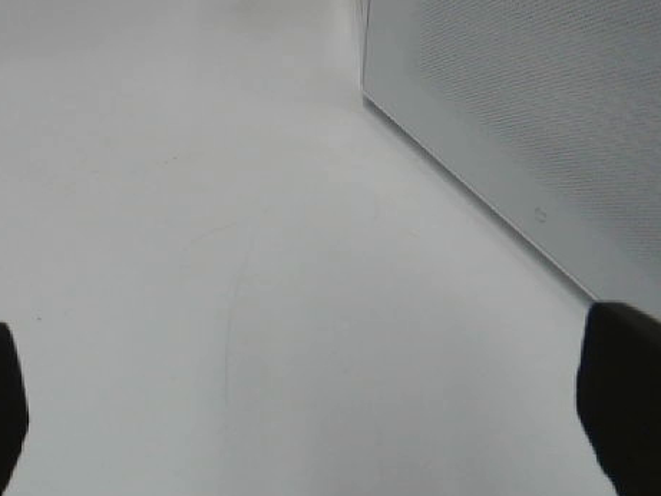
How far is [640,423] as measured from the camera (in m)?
0.108

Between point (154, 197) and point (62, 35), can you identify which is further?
point (62, 35)

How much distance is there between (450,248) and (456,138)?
0.072 metres

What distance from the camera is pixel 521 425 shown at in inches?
15.25

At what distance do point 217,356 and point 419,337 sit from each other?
0.118 meters

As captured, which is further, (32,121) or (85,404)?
(32,121)

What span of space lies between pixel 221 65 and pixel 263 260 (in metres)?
0.213

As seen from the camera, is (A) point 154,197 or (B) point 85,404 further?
(A) point 154,197

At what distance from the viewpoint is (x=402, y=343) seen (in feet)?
1.370

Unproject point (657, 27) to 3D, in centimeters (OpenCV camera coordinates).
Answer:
(13.3, -9.0, 29.3)

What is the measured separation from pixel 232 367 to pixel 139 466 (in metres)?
0.072

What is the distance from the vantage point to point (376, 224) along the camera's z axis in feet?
1.561

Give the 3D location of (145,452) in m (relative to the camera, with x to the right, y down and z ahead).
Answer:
(-0.096, 0.106, 0.371)

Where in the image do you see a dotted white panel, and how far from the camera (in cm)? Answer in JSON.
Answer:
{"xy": [564, 65], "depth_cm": 34.8}

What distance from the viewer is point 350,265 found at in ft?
1.485

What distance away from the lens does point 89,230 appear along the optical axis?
0.467 m

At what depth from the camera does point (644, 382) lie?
10.6 cm

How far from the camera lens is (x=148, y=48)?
1.966 feet
